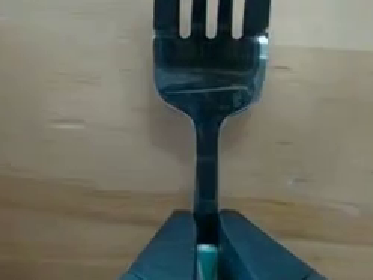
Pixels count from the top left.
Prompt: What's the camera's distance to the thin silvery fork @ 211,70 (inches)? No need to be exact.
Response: 4 inches

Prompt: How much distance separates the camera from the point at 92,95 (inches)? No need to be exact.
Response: 4 inches

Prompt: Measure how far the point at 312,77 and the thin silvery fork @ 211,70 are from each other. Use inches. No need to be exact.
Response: 1 inch

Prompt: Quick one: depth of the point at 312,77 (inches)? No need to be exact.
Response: 4 inches

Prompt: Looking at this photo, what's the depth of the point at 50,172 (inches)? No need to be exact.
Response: 5 inches

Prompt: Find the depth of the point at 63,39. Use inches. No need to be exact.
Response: 4 inches

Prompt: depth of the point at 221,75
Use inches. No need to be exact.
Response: 4 inches

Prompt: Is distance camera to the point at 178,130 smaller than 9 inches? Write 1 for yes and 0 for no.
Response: 1

